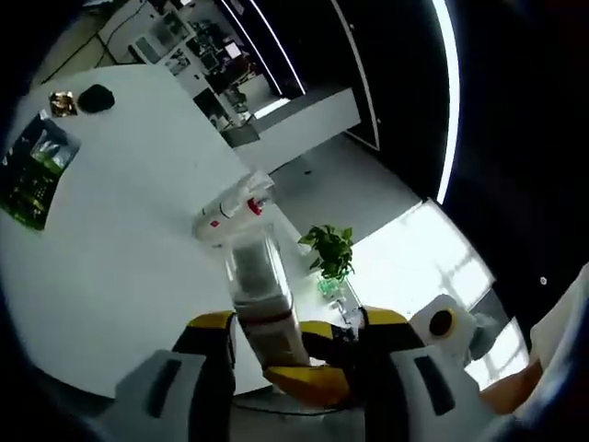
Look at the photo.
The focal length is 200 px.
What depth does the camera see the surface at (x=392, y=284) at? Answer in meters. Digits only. 2.192
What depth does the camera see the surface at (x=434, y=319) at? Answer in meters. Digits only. 0.117
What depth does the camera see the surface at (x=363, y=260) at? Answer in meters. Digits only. 2.533
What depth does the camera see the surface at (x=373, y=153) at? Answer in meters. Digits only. 3.408
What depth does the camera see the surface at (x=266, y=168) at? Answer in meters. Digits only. 3.063
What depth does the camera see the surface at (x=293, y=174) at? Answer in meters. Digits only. 3.768
